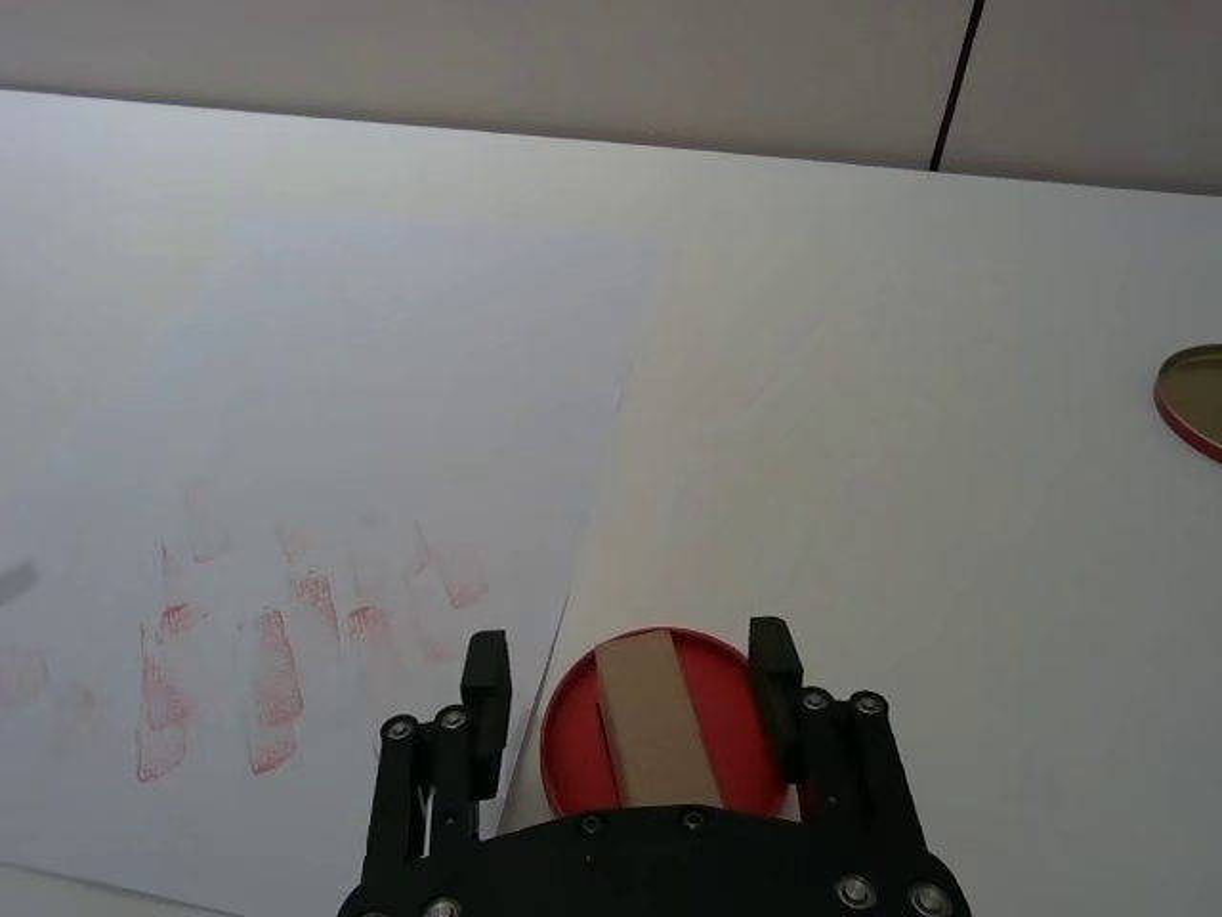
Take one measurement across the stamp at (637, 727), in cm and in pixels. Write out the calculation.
True size ≈ 1.9 cm
Edges: (605, 735), (696, 714)
Apparent size = √((696 − 605)² + (735 − 714)²) = 93 px
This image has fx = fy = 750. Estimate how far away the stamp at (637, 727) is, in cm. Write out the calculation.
Distance from the camera = focal length × true size ÷ apparent size = 750 × 1.9 ÷ 93 = 15.3 cm
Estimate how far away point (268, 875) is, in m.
0.19
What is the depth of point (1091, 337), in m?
0.32
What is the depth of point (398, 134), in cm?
44.9
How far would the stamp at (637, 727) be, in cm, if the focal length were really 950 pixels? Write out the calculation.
Distance from the camera = focal length × true size ÷ apparent size = 950 × 1.9 ÷ 93 = 19.4 cm
